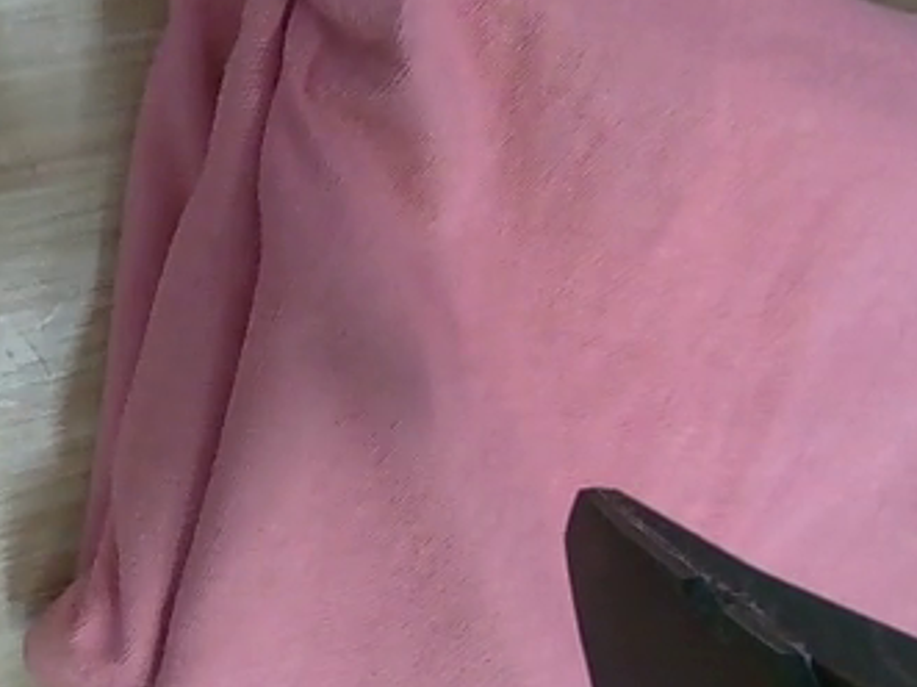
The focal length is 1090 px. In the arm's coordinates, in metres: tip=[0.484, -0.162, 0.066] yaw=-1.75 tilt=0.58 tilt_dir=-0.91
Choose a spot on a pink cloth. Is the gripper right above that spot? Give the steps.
Pink cloth: pixel (538, 195)
Going straight down, the gripper lands at: (244, 447)
Offset right in the picture ≈ 0.050 m
Offset up in the picture ≈ 0.032 m
Picture right, in the arm's axes = (cos(yaw), sin(yaw)) = (cos(-1.75), sin(-1.75)) = (-0.178, -0.984)
Picture up, in the arm's axes = (-sin(yaw), cos(yaw)) = (0.984, -0.178)
Move = offset right × picture right + offset up × picture up = 0.050 × (-0.178, -0.984) + 0.032 × (0.984, -0.178) = (0.023, -0.055) m
Goal = tip + move = (0.484, -0.162) + (0.023, -0.055) = (0.507, -0.217) m
Distance to move = √(0.023² + (-0.055)²) = 0.060 m
Lined up (within 0.02 m)? 0.060 ≥ 0.02, so no
